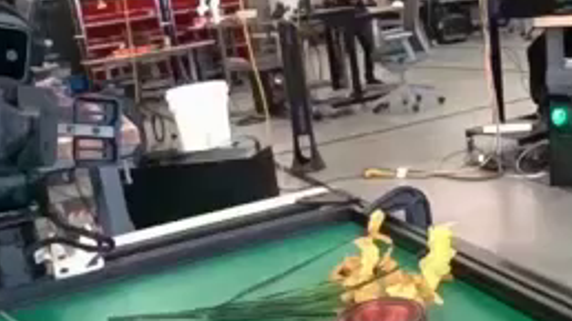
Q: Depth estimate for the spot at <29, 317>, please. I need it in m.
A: 0.700 meters
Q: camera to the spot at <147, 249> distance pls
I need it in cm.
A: 83.1 centimeters
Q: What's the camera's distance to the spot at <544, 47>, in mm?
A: 4166 millimeters
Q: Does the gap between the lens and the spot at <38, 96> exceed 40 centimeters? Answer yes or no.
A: Yes
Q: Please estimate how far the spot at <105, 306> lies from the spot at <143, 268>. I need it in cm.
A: 8.7 centimeters
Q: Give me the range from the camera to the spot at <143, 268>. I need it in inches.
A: 30.7 inches
